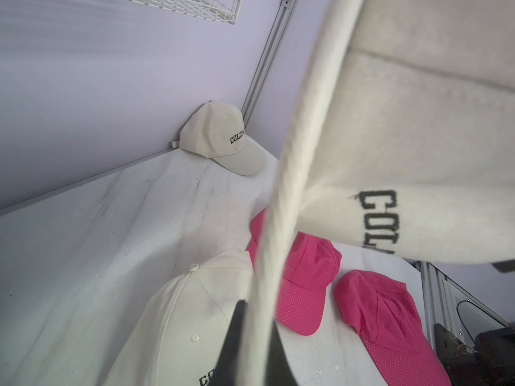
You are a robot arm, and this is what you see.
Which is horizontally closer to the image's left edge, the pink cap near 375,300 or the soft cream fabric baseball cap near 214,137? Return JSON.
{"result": "the soft cream fabric baseball cap"}
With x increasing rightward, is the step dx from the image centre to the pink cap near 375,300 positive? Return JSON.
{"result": "yes"}
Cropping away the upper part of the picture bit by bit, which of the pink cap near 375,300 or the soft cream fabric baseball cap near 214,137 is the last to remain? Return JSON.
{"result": "the pink cap"}
